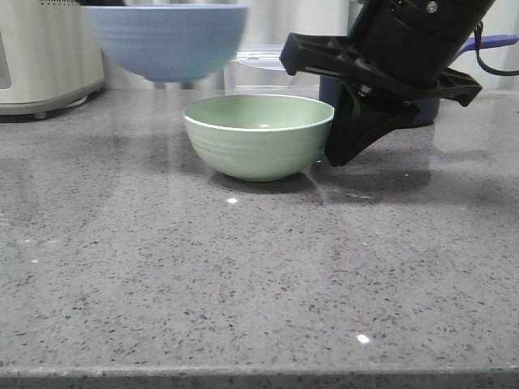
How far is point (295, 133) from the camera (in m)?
0.295
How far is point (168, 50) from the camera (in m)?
0.299
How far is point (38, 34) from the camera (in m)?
0.495
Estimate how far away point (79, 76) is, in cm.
58.9
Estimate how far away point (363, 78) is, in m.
0.247
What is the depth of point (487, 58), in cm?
74.7
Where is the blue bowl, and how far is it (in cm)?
(161, 44), 29.4 cm
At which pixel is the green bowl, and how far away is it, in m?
(253, 137), 0.291 m
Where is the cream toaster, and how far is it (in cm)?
(51, 58), 51.7 cm
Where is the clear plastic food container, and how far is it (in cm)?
(253, 72), 75.0 cm
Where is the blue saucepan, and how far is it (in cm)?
(330, 91), 51.7 cm
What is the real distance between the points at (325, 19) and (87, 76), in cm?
41.8
